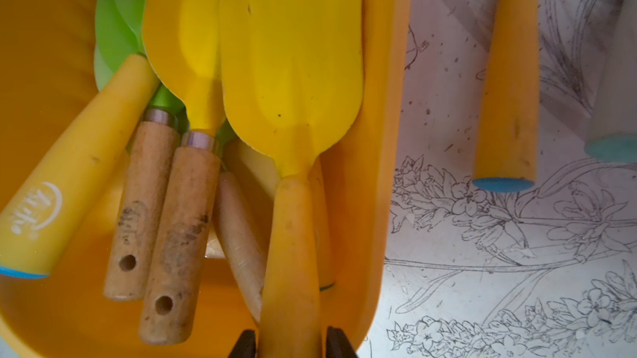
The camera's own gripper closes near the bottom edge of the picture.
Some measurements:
Q1. What forward distance along the gripper's pointing direction separates the fingertips from the shallow yellow plastic storage box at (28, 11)?
A1. approximately 74 mm

Q2. Estimate how much forward motion is left before the fingertips draw level with the yellow shovel at (291, 54).
A2. approximately 72 mm

Q3. Which way is the shallow yellow plastic storage box from the gripper, left or right?
A3. left

Q4. Identify whether the end effector should move up or down in the wrist image to point at the shallow yellow plastic storage box.
A4. up

